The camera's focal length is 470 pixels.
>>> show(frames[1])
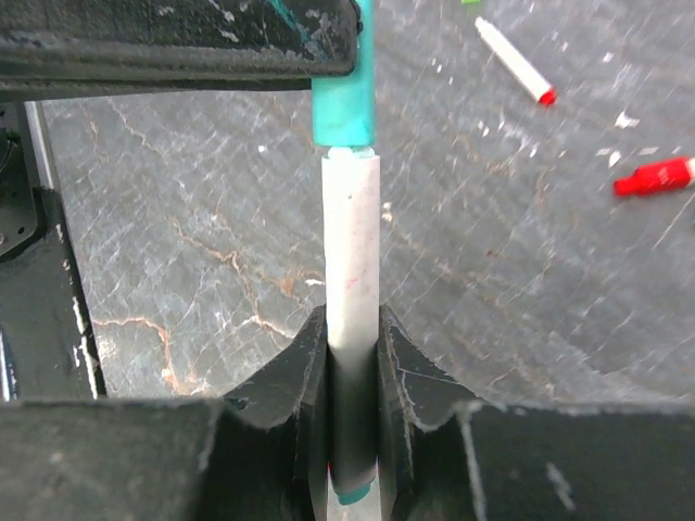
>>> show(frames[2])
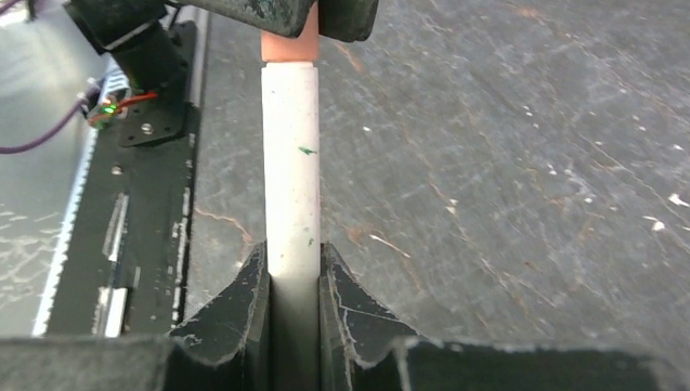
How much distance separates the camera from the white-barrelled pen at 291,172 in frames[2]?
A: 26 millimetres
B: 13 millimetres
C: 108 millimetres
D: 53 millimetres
C
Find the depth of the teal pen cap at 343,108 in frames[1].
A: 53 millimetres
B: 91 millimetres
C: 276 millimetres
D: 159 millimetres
B
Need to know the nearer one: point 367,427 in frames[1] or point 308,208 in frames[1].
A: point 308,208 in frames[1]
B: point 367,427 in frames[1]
B
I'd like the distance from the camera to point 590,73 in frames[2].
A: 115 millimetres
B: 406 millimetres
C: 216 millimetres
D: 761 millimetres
B
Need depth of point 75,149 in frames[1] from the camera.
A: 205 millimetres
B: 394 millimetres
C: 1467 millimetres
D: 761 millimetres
B
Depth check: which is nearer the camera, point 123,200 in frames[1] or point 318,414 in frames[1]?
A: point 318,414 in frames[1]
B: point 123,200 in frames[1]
A
